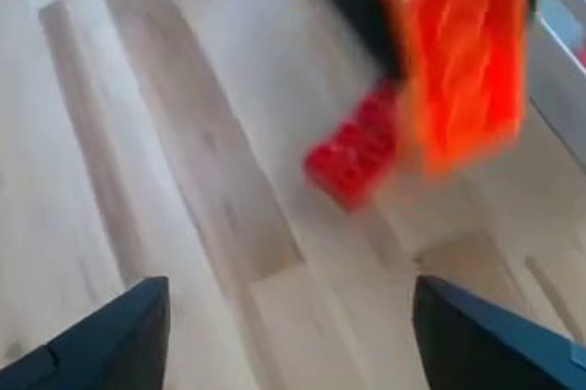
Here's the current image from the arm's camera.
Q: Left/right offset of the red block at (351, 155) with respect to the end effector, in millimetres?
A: Probably 38mm right.
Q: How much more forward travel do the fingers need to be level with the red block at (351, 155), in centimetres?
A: Roughly 15.2cm.
